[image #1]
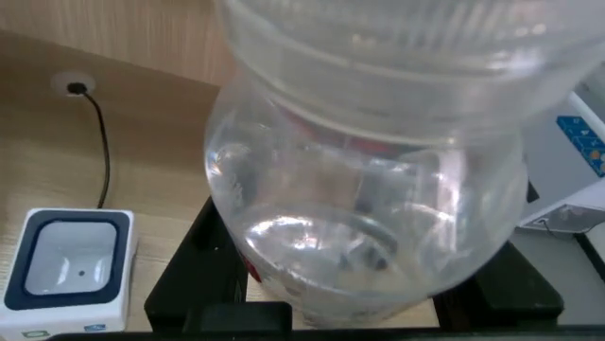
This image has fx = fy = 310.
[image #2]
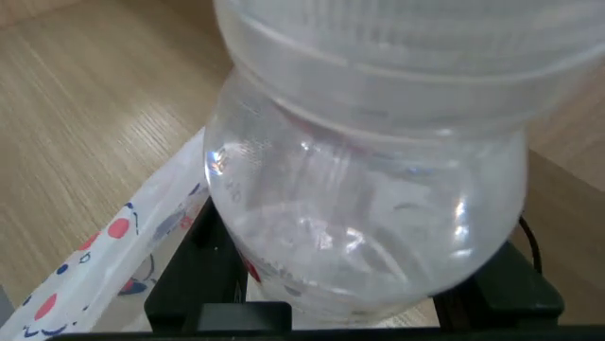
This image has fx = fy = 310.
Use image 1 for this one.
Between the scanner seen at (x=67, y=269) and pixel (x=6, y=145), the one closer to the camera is the scanner seen at (x=67, y=269).
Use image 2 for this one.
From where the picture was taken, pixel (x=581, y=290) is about 11.2 inches away.
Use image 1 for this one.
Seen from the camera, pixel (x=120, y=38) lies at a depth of 20.1 inches.
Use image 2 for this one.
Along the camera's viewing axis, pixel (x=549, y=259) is 11.8 inches out.
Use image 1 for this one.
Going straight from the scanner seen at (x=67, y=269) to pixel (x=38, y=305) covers 1.2 inches.
